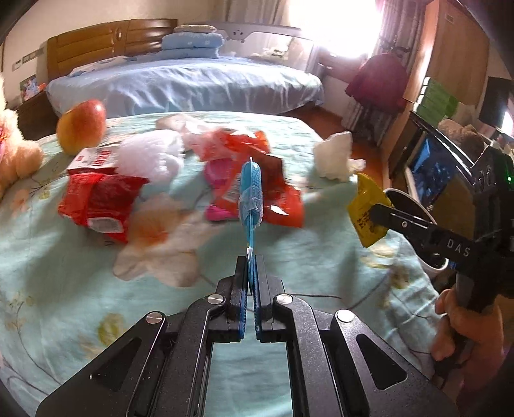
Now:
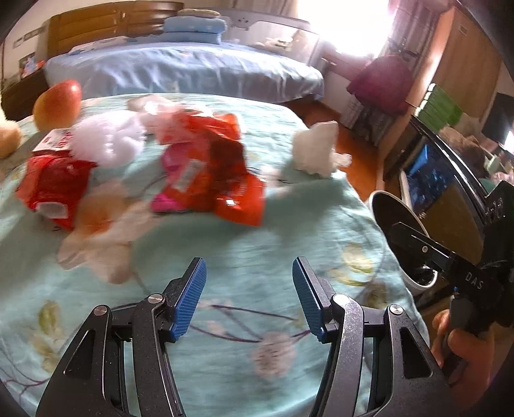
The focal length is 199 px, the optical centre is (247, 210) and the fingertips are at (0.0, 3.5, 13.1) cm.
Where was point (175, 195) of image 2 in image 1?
[227, 205]
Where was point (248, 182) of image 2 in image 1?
[287, 191]
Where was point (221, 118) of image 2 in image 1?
[253, 135]
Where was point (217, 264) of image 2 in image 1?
[272, 260]
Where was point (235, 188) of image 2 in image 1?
[278, 197]
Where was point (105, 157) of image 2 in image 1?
[159, 174]
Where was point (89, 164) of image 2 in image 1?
[142, 180]
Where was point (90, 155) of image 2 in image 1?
[143, 171]
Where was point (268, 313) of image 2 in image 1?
[319, 295]
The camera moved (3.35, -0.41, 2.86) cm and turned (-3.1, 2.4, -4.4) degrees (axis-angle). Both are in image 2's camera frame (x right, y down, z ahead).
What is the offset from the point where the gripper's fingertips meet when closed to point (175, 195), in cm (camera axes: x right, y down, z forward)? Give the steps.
In image 1: (227, 205)
Lens distortion: too large to triangulate
Estimated depth: about 15.2 cm
Right of the camera: about -5.8 cm
Down from the camera: about -1.3 cm
Offset = (right, down, depth) - fingertips = (-5.8, -1.3, 15.2) - (0.0, 3.5, 13.1) = (-5.8, -4.8, 2.1) cm
Would the fingertips close on that exact spot? no
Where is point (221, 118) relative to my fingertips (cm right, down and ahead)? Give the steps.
In image 1: (253, 135)
Lens distortion: too large to triangulate
Estimated depth: about 20.0 cm
Right of the camera: about -2.8 cm
Down from the camera: about -10.1 cm
Offset = (right, down, depth) - fingertips = (-2.8, -10.1, 20.0) - (0.0, 3.5, 13.1) = (-2.8, -13.6, 6.9) cm
Would the fingertips close on that exact spot? no
